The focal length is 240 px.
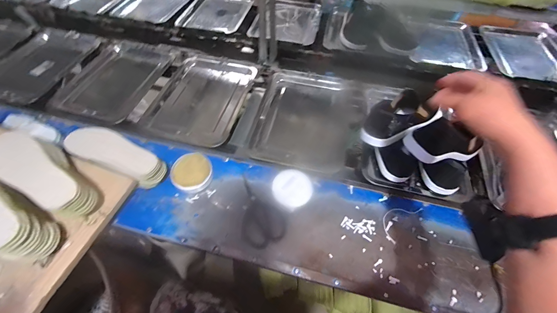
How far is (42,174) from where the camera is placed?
476 millimetres

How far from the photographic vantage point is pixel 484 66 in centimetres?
84.1

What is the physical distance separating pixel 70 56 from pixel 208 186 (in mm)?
790

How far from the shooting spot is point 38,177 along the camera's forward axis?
1.554ft

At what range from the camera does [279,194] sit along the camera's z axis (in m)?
0.600

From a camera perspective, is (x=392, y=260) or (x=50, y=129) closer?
(x=392, y=260)

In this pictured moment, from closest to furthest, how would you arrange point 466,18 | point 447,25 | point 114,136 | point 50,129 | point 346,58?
point 114,136, point 50,129, point 346,58, point 447,25, point 466,18

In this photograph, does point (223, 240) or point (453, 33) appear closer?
point (223, 240)

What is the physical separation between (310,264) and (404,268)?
0.209 metres

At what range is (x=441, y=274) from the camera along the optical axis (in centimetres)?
51.5

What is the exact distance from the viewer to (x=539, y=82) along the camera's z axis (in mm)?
806

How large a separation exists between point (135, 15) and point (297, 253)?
1.237 m

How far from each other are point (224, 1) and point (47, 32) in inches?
28.89

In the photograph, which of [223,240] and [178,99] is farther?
[178,99]

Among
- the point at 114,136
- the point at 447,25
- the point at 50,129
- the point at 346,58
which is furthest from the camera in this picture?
the point at 447,25

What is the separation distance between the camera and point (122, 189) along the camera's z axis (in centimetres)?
56.5

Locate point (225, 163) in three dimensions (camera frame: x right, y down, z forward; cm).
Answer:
(-14.9, 2.0, 66.4)

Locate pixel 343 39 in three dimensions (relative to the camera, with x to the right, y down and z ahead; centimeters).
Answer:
(26.0, -46.7, 93.6)

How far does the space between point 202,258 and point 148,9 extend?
3.962 feet

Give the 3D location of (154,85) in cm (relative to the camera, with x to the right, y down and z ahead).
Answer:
(-41.7, -23.8, 79.2)

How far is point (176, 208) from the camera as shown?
0.599 meters

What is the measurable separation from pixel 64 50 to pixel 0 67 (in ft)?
0.668

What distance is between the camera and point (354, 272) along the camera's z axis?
0.514 meters
